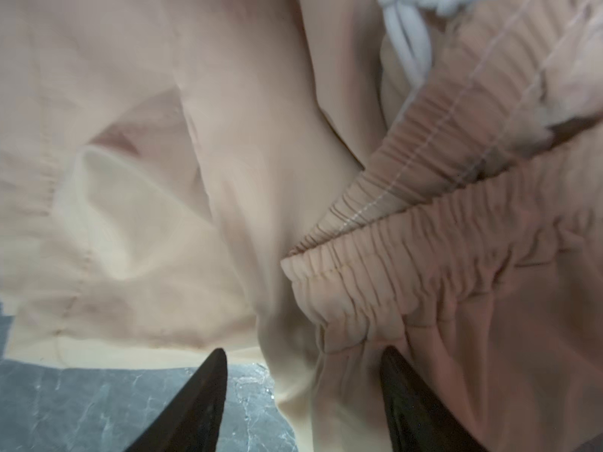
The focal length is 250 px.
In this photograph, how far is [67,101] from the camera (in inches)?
5.04

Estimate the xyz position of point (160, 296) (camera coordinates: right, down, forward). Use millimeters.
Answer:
(-75, 35, 137)

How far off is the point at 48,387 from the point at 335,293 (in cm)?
17.0

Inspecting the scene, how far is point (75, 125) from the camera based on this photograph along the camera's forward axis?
129mm

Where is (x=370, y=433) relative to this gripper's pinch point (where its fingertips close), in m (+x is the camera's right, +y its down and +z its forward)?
(0.026, 0.022, -0.002)

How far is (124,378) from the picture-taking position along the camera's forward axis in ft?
0.479

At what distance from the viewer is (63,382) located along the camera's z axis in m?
0.143

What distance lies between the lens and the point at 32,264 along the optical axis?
0.432 ft

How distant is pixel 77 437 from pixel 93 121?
164 mm

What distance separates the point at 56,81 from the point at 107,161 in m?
0.051

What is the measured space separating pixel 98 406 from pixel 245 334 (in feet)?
0.312

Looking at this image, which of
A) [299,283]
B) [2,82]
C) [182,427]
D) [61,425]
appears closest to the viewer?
[182,427]

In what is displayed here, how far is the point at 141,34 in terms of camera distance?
0.130m

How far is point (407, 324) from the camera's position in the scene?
0.099m

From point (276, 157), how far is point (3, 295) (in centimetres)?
16.0

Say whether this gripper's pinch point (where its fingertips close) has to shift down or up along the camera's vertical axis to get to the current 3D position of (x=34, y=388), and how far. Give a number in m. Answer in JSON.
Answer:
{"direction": "down", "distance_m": 0.035}

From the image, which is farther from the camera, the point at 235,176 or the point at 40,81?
the point at 40,81

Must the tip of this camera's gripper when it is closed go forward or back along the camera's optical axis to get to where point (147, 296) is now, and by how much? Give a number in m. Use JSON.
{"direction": "forward", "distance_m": 0.041}

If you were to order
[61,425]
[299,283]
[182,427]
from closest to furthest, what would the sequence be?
[182,427]
[299,283]
[61,425]

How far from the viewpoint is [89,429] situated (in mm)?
147

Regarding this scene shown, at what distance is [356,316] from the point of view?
9.6 centimetres

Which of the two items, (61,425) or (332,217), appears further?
(61,425)

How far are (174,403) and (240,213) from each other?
0.204 feet

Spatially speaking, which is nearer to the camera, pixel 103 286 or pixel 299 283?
pixel 299 283

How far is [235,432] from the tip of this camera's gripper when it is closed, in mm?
102

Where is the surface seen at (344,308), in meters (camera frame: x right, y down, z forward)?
(0.016, 0.029, 0.096)

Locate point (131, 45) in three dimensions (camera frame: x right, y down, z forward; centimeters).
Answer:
(-8.8, -8.8, 13.0)
